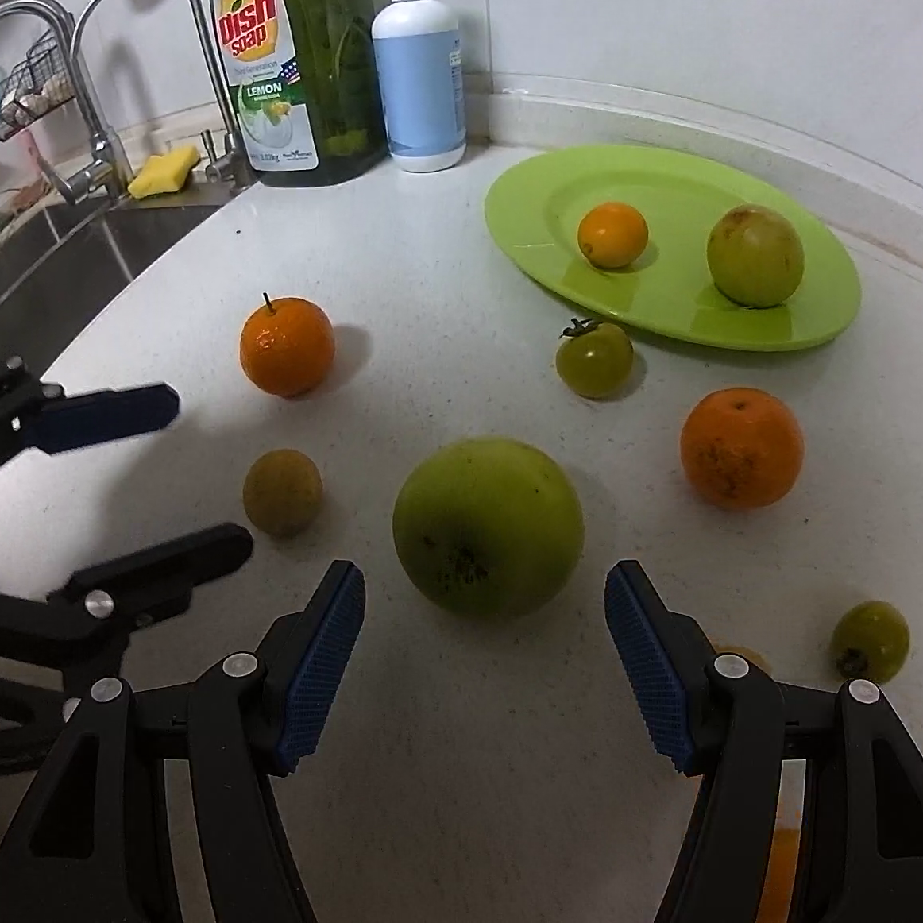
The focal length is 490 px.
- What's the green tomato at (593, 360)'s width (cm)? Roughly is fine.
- Roughly 3cm.
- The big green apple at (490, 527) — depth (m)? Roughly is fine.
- Close to 0.11m.
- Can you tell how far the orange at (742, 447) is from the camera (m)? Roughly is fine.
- The depth is 0.13m.
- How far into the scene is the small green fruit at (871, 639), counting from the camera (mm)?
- I'd say 100mm.
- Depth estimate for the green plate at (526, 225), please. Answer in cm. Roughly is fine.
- Maybe 24cm.
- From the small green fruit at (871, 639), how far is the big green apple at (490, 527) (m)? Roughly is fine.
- Somewhere around 0.12m.
